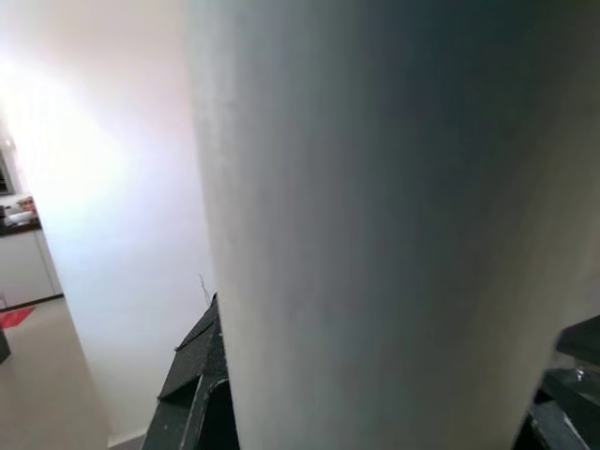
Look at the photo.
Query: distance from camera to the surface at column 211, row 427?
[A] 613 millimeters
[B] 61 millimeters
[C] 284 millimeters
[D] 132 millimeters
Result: B
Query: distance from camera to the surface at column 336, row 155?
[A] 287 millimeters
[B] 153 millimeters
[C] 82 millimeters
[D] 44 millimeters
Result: D
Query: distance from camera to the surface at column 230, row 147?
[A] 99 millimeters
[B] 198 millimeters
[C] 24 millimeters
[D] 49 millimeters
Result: D
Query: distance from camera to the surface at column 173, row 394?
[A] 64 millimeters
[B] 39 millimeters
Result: A
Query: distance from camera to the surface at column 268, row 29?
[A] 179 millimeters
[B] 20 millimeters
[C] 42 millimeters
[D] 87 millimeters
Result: C
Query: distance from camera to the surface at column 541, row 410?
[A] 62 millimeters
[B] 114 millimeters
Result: A
